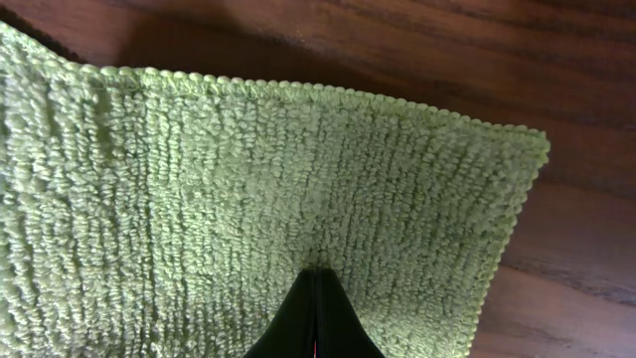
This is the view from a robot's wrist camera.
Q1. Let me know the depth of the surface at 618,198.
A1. Around 9cm

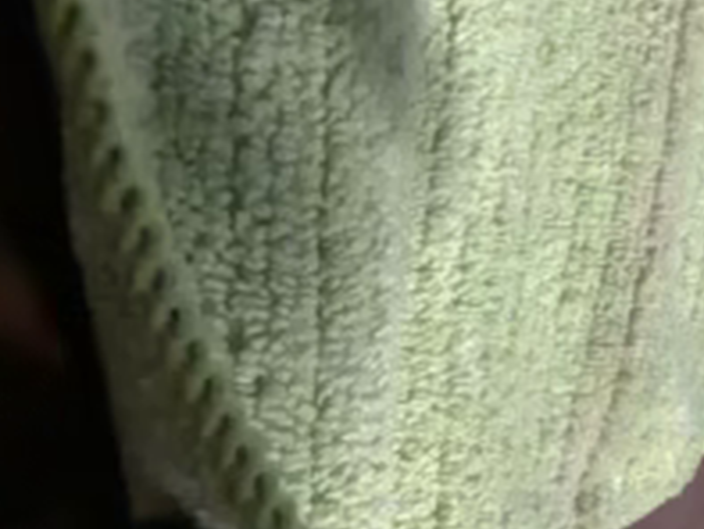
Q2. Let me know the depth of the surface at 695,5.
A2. Around 18cm

